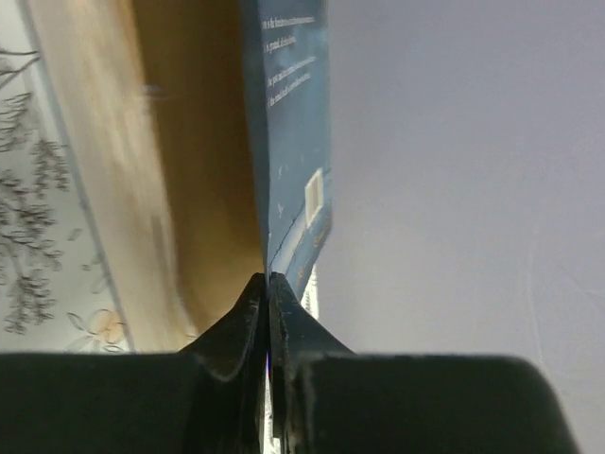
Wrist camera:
<question>is the spot at [8, 267] further away than 0.053 meters from cam</question>
<answer>Yes.</answer>
<question>Distance of the spot at [230, 225] from the lens? Measure in metres.</question>
<answer>That's 0.166 meters.</answer>
<question>From where this photo was taken, how far away is the spot at [124, 189]? Measure in metres.</question>
<answer>Approximately 0.138 meters.</answer>
<question>which one closer to camera, the spot at [204, 283] or the spot at [540, 362]?</question>
<answer>The nearer one is the spot at [204, 283].</answer>
